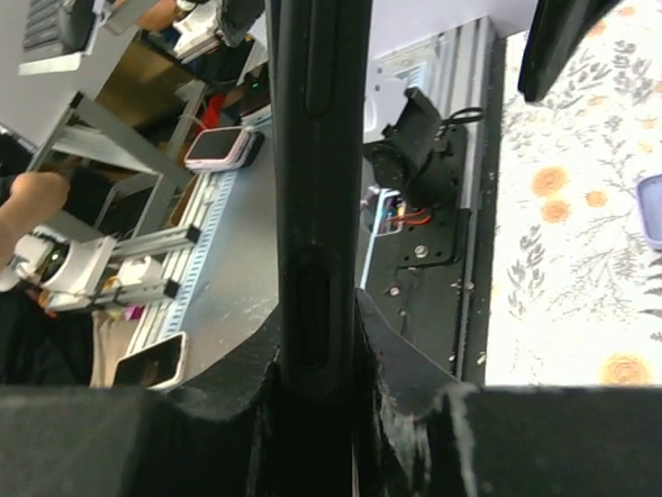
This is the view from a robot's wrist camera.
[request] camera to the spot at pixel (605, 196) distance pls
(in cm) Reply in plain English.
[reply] Depth: 49.1 centimetres.
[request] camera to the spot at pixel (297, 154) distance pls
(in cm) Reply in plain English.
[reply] Depth: 7.5 centimetres.
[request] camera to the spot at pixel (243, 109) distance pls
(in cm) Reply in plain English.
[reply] Depth: 100.0 centimetres.
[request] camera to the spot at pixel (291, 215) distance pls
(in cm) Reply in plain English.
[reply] Depth: 7.8 centimetres.
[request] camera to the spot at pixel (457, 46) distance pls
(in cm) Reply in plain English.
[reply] Depth: 74.3 centimetres.
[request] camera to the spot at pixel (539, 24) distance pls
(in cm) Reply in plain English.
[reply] Depth: 12.1 centimetres.
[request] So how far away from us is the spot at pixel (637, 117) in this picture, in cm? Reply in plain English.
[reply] Depth: 51.1 centimetres.
